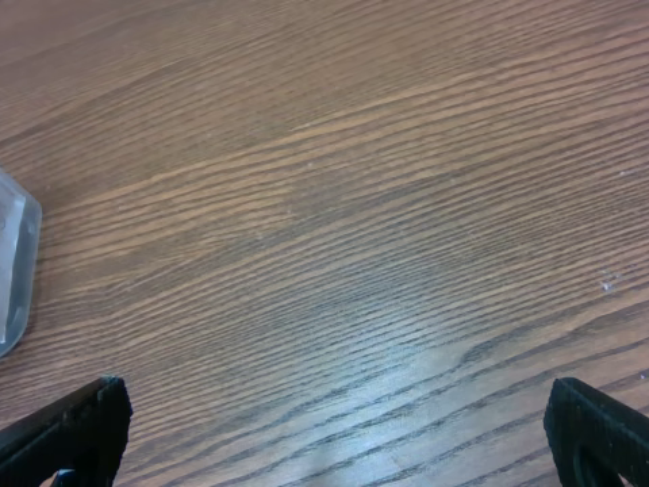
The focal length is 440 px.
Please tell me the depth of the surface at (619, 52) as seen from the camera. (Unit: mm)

255 millimetres.

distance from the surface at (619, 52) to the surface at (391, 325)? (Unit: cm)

21.7 centimetres.

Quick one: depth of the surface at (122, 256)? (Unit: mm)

255 millimetres.

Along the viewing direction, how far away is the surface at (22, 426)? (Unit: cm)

7.0 centimetres.

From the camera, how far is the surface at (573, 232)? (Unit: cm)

20.4 centimetres.

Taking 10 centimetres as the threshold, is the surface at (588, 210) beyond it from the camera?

Yes.

